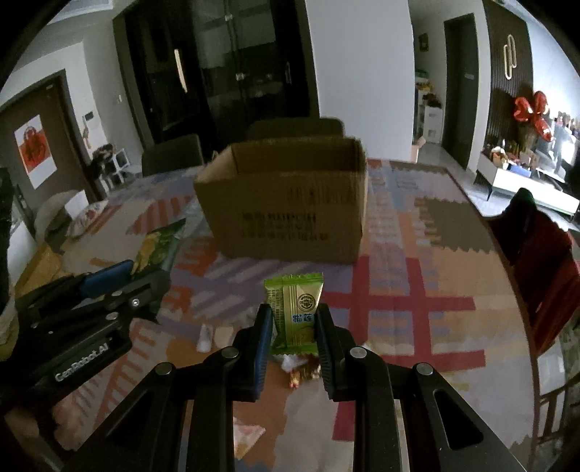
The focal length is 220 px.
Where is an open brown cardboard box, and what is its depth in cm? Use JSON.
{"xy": [286, 203], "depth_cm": 27.3}
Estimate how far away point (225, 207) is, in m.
0.30
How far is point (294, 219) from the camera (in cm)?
29.0
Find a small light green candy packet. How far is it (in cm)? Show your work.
Location: (295, 309)
Endpoints: (293, 274), (293, 354)
Size in the image = 354 - 274 = 80 px
True size ≈ 4.3 cm
Depth = focal length * true size / size in the image = 220 * 4.3 / 80 = 11.8 cm
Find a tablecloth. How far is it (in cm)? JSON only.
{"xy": [417, 301], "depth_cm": 27.0}
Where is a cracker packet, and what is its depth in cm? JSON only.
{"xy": [160, 247], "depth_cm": 14.9}
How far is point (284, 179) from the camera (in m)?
0.25
